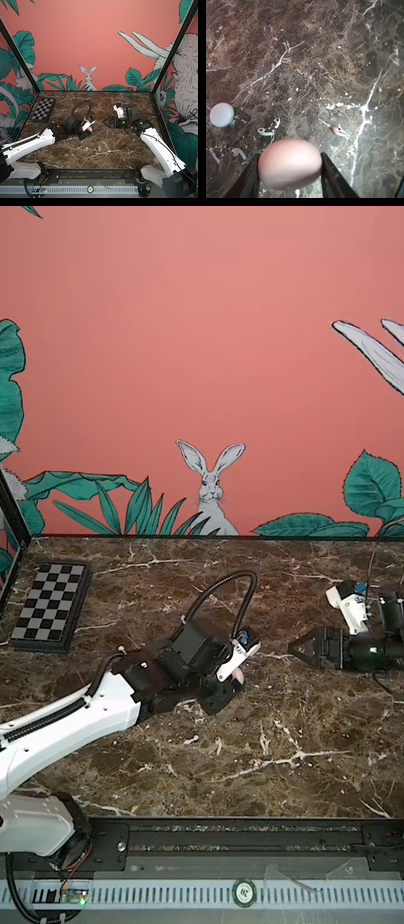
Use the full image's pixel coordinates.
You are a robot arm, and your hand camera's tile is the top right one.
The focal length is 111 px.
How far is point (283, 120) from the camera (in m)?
0.246
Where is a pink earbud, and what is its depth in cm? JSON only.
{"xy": [338, 131], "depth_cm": 22.6}
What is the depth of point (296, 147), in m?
0.076
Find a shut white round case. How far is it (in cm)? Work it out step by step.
Pixel: (221, 114)
Edges: (209, 114), (233, 114)
Span in pixels = 233 - 209 = 24 px
Actual span: about 5.0 cm
Distance = focal length * actual span / span in pixels = 111 * 5.0 / 24 = 23.1 cm
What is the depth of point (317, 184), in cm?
21.3
